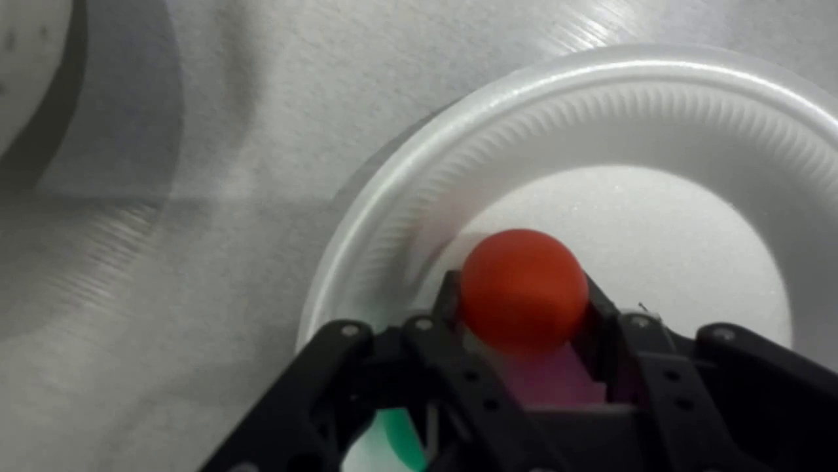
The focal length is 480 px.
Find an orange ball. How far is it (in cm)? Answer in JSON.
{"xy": [522, 279], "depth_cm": 14.2}
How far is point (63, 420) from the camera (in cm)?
17.7
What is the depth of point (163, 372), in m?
0.177
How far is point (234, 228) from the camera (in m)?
0.169
